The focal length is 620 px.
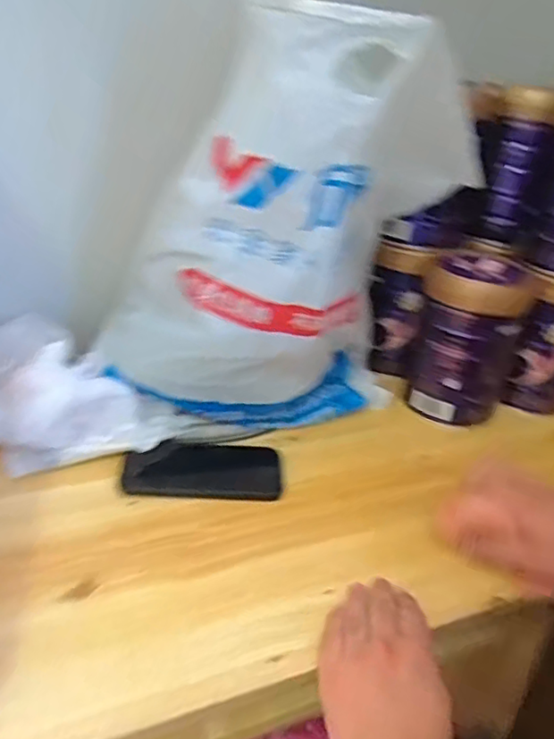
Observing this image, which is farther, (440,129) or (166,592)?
(440,129)

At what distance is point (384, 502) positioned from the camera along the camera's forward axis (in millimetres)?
645

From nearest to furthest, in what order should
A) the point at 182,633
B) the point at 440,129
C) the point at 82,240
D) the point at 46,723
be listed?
the point at 46,723 < the point at 182,633 < the point at 440,129 < the point at 82,240

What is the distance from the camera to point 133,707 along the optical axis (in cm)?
43.0

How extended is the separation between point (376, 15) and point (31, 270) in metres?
0.458

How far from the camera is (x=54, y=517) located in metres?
0.583

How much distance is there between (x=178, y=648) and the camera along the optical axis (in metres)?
0.477

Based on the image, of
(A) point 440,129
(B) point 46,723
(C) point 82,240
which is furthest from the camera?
(C) point 82,240

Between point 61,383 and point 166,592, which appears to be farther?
point 61,383

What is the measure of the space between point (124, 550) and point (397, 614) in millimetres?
246

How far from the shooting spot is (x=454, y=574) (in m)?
0.572

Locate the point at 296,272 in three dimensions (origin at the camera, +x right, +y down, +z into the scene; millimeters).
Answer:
(18, -91, 586)

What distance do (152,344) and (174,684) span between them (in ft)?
1.091

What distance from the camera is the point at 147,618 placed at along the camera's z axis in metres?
0.497

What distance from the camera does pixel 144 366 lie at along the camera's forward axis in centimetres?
65.2

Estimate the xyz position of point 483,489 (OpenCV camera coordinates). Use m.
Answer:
(0.201, 0.116, 0.599)

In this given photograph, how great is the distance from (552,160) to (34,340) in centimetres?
62.9

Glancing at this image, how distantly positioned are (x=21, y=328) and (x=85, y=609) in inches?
12.70

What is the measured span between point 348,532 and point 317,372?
0.188 meters

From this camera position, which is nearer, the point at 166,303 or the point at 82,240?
the point at 166,303

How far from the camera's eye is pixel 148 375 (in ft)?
2.135

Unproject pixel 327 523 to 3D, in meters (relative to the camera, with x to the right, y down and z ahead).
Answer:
(0.050, 0.153, 0.612)

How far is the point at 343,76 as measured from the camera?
0.530 m
